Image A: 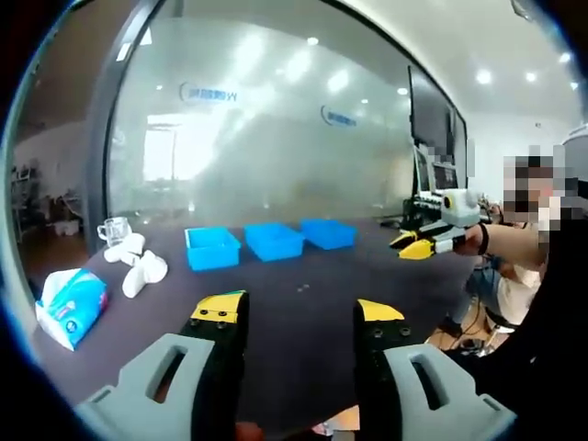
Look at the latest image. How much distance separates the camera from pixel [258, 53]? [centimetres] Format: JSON {"value_cm": 64.0}
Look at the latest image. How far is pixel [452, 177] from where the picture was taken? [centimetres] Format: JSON {"value_cm": 124.7}
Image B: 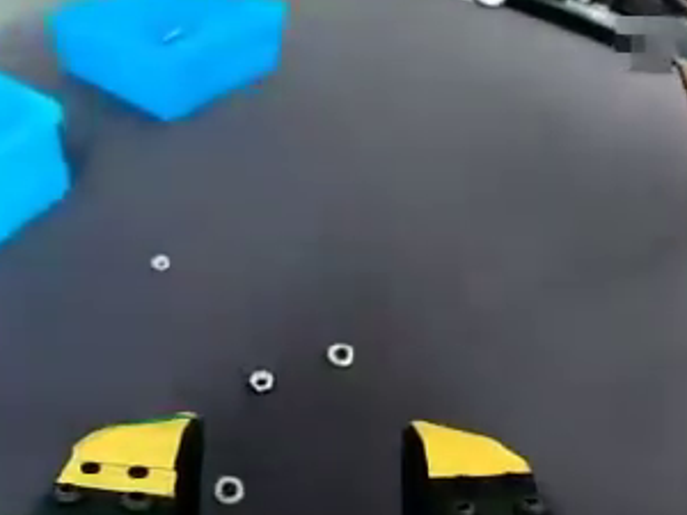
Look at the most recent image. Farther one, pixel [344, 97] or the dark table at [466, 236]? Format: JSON {"value": "pixel [344, 97]"}
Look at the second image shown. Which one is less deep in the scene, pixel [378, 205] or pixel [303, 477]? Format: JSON {"value": "pixel [303, 477]"}
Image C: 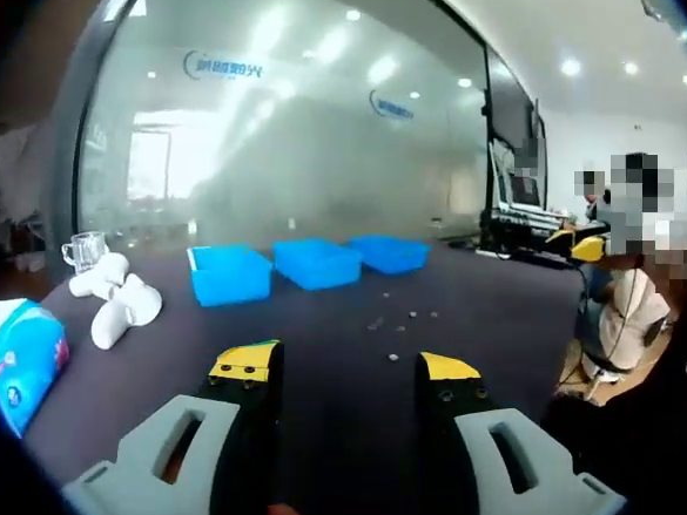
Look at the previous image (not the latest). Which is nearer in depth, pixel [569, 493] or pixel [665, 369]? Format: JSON {"value": "pixel [569, 493]"}
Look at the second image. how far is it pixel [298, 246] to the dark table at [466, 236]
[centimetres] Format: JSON {"value_cm": 8.4}
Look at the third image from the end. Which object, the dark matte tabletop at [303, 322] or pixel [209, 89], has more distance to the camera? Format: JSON {"value": "pixel [209, 89]"}
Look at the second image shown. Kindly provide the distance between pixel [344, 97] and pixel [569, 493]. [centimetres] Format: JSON {"value_cm": 27.3}
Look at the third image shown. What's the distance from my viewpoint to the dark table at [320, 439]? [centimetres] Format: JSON {"value_cm": 13.1}
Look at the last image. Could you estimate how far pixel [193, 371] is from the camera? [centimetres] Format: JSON {"value_cm": 17.7}
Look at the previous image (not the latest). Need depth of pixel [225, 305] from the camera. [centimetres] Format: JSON {"value_cm": 19.8}
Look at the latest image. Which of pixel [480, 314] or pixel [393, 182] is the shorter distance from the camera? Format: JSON {"value": "pixel [480, 314]"}
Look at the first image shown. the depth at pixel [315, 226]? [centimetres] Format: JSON {"value_cm": 67.9}
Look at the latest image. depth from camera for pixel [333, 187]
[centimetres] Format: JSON {"value_cm": 77.3}
